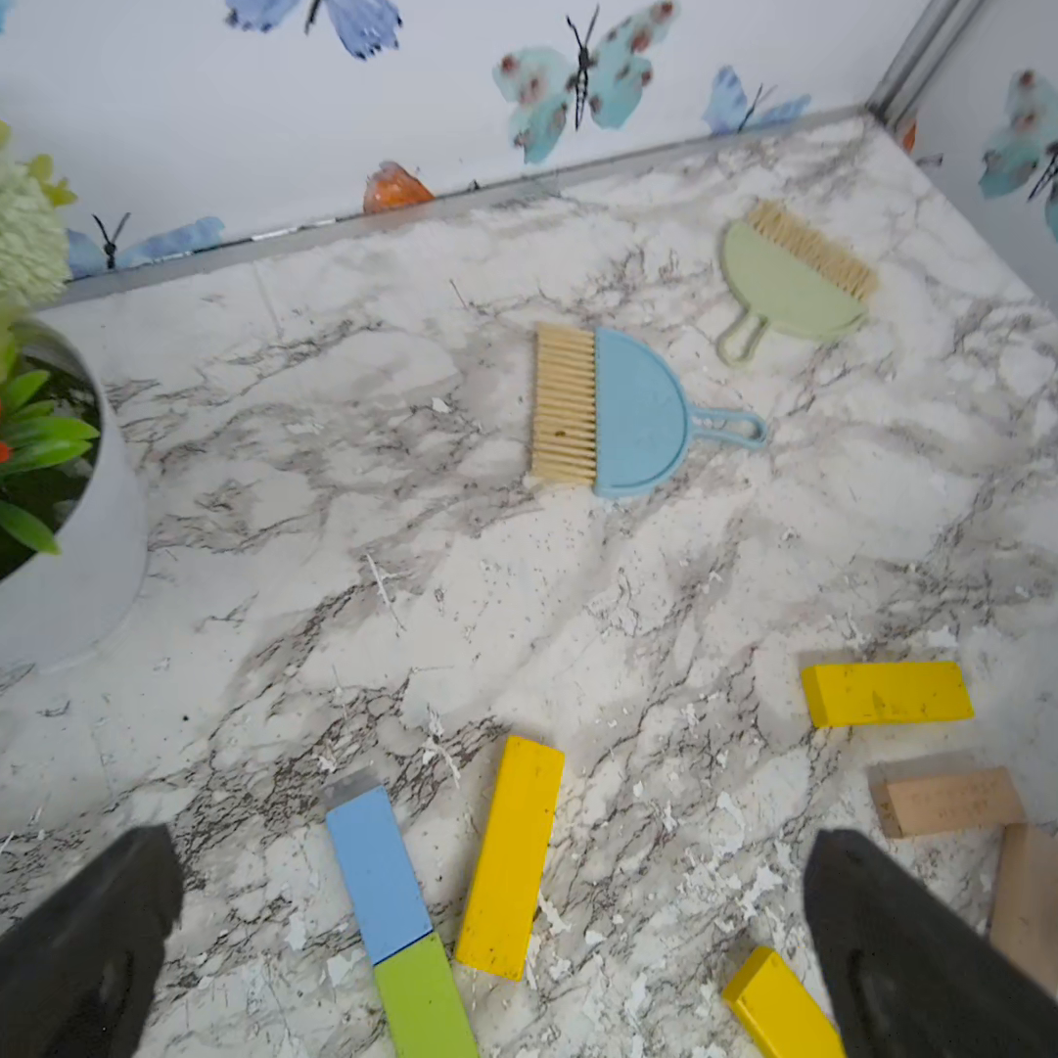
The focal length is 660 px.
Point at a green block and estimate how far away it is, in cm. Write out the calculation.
Position in the image: (428, 1019)
Opposite edges: (387, 1018), (458, 994)
Apparent size = sqrt((458 - 387)^2 + (1018 - 994)^2) = 75 px
True size: about 3.0 cm
Distance from the camera = focal length * true size / apparent size = 660 * 3.0 / 75 = 26.4 cm
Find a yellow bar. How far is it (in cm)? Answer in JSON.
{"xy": [499, 913], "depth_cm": 28.8}
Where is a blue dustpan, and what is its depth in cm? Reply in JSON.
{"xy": [649, 419], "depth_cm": 42.7}
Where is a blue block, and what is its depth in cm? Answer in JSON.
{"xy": [375, 864], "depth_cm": 29.0}
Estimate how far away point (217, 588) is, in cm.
34.5
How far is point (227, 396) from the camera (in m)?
0.394
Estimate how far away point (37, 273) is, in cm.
23.2
